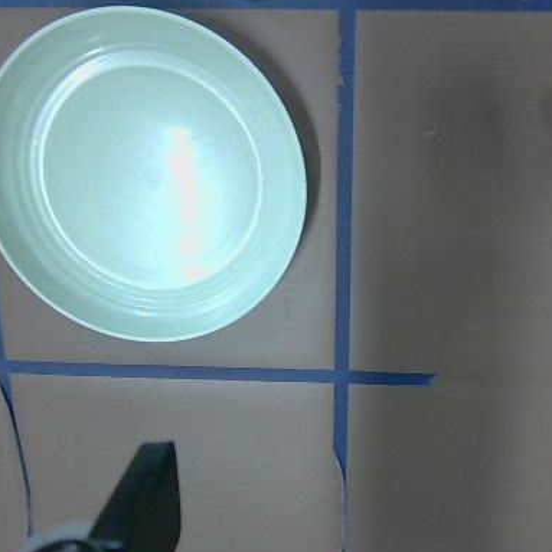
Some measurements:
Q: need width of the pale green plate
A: approx. 199 millimetres
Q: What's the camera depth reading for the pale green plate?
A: approx. 418 millimetres
